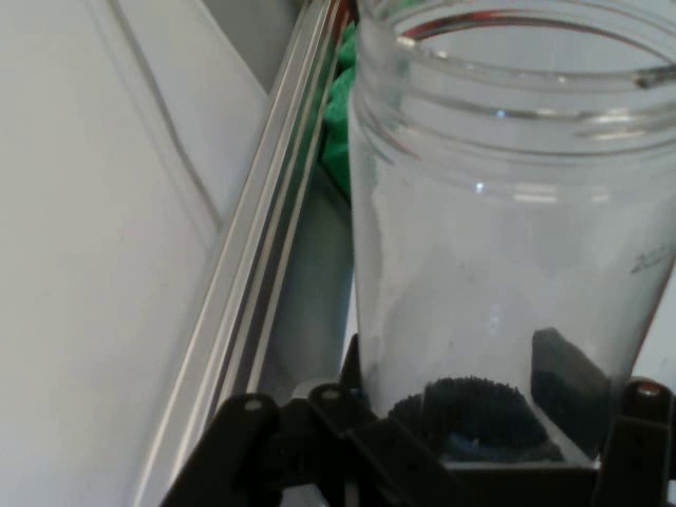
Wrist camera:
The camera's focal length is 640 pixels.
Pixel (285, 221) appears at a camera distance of 27 inches.
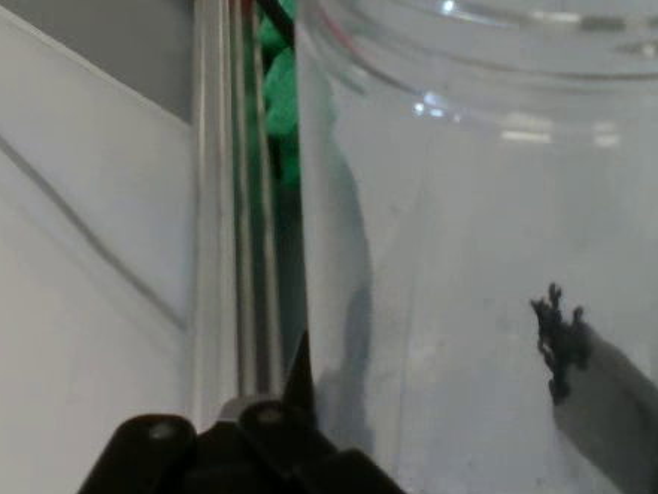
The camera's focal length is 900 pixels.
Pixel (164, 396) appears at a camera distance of 28 inches.
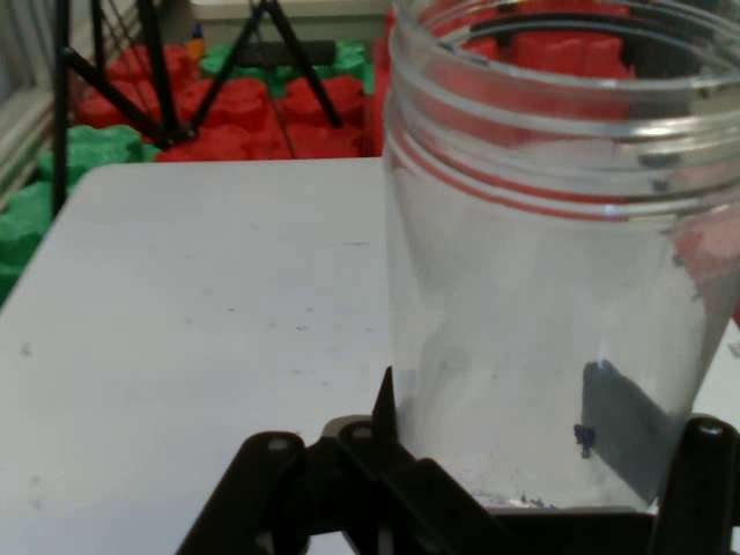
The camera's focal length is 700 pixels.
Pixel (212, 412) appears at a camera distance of 20 inches.
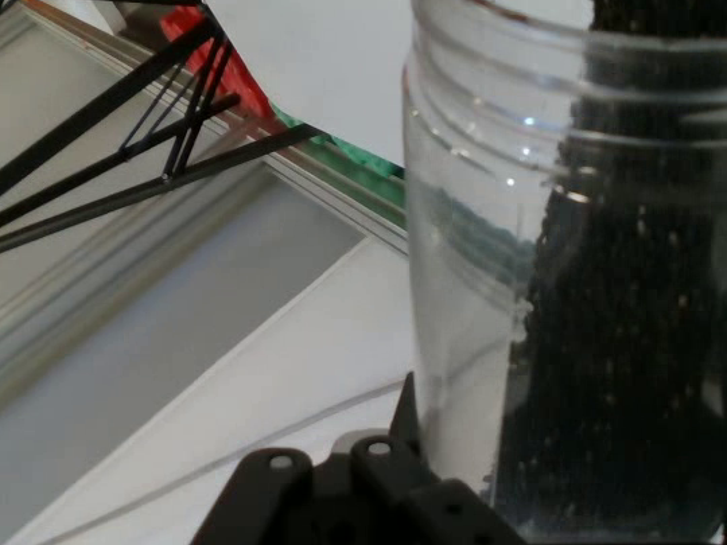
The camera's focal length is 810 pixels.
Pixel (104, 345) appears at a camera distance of 40 inches.
